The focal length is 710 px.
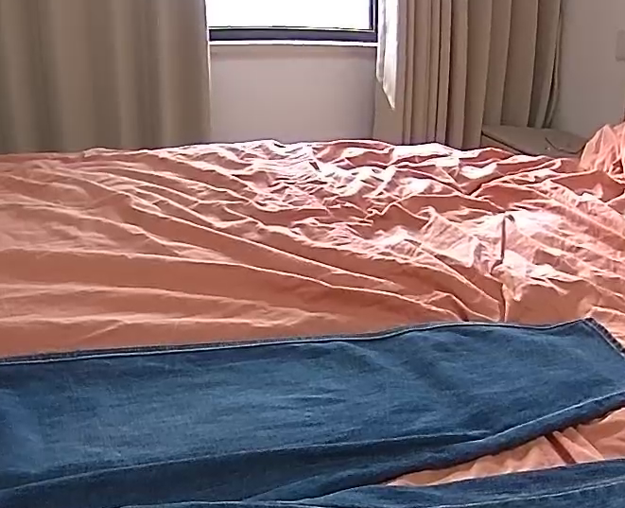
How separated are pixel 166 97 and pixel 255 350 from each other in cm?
134.9

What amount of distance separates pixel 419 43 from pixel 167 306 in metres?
1.580

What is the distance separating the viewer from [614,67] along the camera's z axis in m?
2.084

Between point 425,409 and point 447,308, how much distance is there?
210 mm

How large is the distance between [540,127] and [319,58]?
81.1 centimetres

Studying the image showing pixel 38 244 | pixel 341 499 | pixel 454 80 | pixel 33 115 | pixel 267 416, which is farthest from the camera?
pixel 454 80

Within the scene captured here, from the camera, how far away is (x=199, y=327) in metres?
0.716

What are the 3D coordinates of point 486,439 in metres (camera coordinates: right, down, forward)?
(0.153, 0.150, 0.587)

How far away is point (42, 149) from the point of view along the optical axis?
1840mm

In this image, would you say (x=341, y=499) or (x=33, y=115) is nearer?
(x=341, y=499)

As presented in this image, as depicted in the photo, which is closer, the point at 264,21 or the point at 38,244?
the point at 38,244

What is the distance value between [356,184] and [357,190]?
2.9 centimetres

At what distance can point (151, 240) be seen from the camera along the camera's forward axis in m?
0.923

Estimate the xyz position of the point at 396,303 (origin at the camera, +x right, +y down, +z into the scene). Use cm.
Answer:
(9.5, 5.3, 80.4)

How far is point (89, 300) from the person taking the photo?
0.751 meters

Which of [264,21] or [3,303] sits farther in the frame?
[264,21]

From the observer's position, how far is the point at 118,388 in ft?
1.994

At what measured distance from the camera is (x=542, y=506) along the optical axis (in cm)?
50.5

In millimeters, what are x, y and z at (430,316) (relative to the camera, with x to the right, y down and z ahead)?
(134, 66, 800)

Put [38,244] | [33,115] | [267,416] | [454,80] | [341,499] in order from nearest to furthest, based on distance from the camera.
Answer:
1. [341,499]
2. [267,416]
3. [38,244]
4. [33,115]
5. [454,80]

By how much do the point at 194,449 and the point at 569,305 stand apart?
1.805ft

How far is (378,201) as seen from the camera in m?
1.144

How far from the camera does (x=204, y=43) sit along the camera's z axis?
6.176ft
